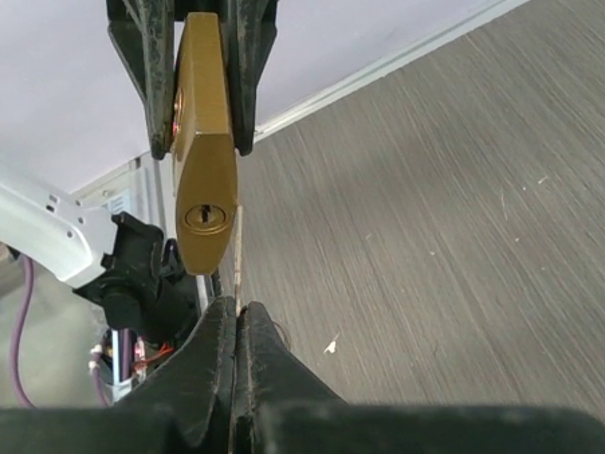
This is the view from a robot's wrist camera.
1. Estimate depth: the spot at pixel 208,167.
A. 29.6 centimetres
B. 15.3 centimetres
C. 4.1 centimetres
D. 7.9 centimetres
B
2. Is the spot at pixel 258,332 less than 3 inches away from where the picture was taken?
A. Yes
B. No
B
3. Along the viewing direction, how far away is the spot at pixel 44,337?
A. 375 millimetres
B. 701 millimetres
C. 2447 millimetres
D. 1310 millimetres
B
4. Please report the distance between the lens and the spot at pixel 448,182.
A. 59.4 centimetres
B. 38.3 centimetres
A
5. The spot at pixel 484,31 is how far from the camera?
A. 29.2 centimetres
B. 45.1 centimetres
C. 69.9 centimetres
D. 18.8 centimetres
C
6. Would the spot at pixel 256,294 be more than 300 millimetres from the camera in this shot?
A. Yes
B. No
A
